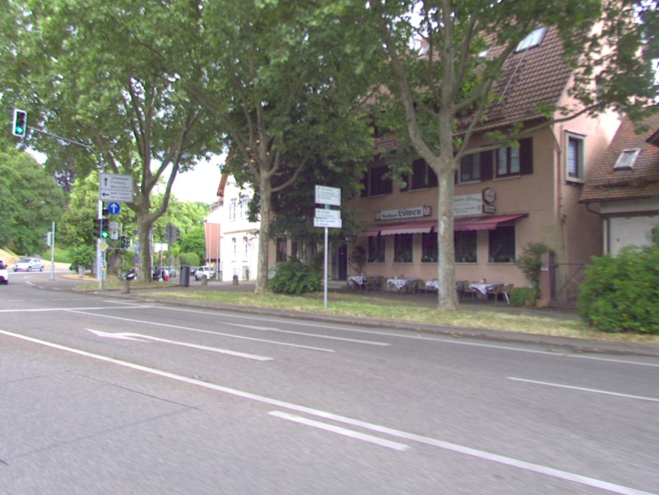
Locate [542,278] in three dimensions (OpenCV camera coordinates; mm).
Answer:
(7599, 1098, 20330)

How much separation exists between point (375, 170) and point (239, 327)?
16.6 m

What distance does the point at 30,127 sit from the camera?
27.7 metres

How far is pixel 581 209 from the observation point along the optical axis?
2127 centimetres

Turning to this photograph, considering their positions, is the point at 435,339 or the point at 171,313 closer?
the point at 435,339

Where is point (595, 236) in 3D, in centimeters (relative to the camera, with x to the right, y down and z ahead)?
(1034, -42, 2209)

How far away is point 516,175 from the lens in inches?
845

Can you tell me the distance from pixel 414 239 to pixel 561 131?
7664mm

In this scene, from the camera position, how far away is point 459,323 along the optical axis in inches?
520

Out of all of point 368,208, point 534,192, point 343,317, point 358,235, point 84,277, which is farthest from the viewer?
point 84,277

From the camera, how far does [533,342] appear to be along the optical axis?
11.2 meters

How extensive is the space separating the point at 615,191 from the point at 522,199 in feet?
10.7

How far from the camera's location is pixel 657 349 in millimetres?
10053

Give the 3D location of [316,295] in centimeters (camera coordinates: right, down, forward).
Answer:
(-54, 196, 2372)

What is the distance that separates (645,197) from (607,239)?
196 cm

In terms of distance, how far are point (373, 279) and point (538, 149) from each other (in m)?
8.90

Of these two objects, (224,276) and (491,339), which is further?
(224,276)

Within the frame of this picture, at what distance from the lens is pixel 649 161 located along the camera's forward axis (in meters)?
19.2

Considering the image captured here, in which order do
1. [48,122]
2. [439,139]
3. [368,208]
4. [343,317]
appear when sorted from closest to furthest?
1. [343,317]
2. [439,139]
3. [368,208]
4. [48,122]

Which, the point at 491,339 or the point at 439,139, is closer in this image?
the point at 491,339

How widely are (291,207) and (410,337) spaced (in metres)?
14.3

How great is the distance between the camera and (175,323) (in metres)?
13.1

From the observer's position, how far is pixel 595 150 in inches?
879
